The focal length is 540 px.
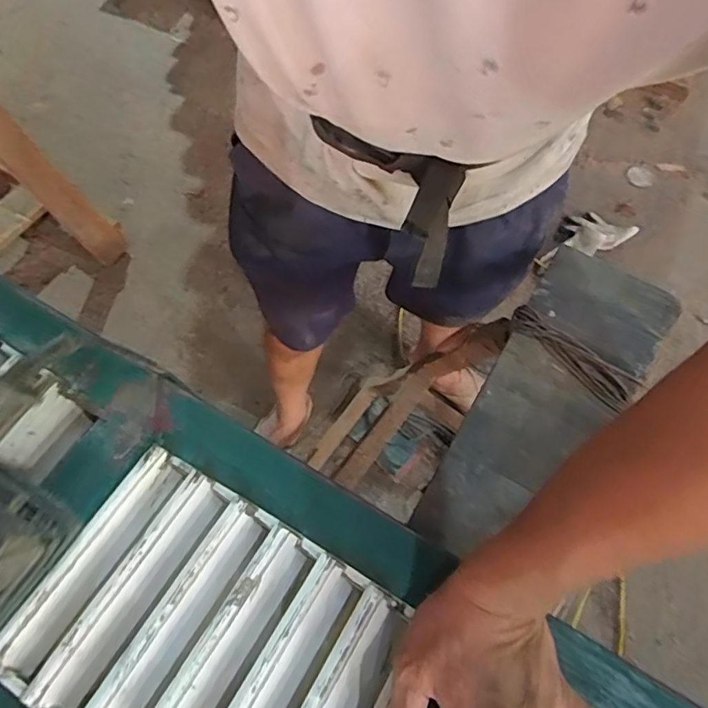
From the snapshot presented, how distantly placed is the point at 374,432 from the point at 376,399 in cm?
40.1

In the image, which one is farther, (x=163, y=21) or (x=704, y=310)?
(x=163, y=21)

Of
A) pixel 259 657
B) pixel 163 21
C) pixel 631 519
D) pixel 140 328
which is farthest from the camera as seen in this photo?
pixel 163 21

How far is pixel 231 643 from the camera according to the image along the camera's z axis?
0.374 m

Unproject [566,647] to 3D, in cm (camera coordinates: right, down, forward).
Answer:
(14.6, 20.1, 37.2)

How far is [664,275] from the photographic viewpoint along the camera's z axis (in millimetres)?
1616

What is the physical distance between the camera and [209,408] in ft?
1.509

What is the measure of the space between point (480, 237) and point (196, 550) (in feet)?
1.413

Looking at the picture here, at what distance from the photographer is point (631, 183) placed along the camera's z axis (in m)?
1.724

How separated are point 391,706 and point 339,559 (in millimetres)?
97

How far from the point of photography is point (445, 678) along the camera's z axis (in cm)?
33.4

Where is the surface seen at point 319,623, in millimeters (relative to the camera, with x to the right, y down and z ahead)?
(-25, 192, 386)

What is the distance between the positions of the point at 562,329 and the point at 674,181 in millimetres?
1495

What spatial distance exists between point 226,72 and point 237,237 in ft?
5.375

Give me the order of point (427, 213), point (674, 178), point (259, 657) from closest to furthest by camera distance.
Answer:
point (259, 657), point (427, 213), point (674, 178)

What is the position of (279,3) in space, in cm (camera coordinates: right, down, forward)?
(-4.0, -18.7, 28.9)

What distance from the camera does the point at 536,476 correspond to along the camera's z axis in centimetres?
52.4

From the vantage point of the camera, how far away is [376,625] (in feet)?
1.249

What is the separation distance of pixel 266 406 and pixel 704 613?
1076mm

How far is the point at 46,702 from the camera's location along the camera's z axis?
1.162ft

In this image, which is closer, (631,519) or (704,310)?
(631,519)

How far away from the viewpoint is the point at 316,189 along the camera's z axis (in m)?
0.528

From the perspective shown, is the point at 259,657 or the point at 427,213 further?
the point at 427,213
